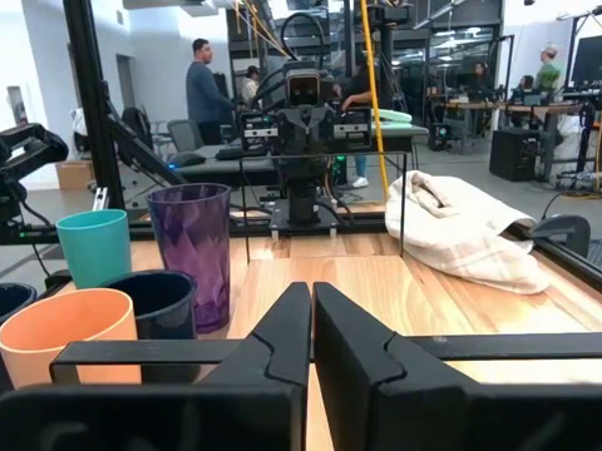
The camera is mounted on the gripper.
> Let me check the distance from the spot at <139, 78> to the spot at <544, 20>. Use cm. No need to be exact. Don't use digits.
Four hundred eighty-nine centimetres.
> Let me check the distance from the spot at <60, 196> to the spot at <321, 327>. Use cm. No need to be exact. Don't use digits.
Five hundred fifteen centimetres.
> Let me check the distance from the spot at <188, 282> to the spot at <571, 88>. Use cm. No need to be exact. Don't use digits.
Five hundred eighteen centimetres.
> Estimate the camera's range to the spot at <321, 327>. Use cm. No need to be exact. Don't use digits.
Nine centimetres.
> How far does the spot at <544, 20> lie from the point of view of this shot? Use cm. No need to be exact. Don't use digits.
Four hundred eighty-nine centimetres.
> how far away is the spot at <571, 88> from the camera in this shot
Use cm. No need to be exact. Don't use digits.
Four hundred thirty-eight centimetres.
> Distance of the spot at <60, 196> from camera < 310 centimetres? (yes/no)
No.
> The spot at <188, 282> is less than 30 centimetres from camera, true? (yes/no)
No.
